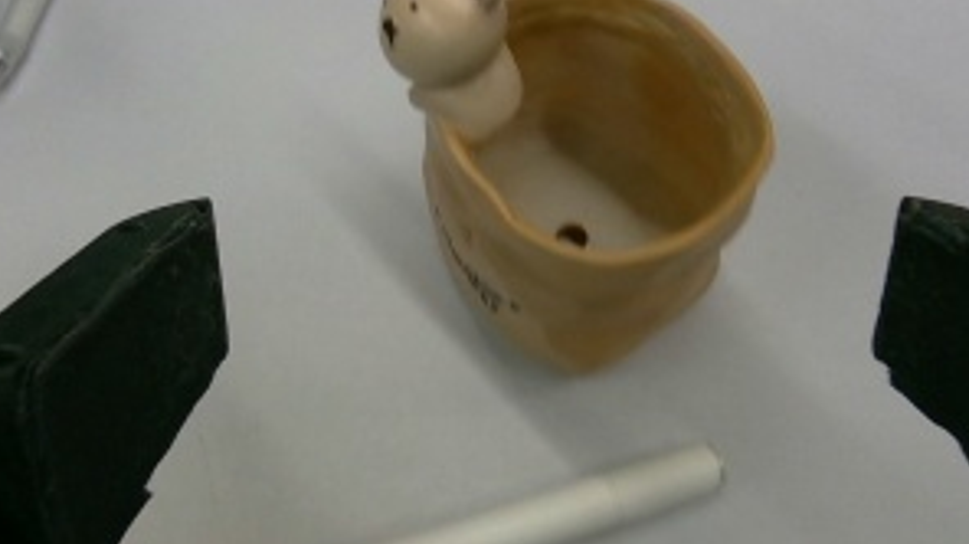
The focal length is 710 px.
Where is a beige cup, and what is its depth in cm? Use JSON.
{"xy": [594, 204], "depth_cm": 22.1}
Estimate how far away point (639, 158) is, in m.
0.206
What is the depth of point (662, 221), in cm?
21.0
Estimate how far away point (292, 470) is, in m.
0.190
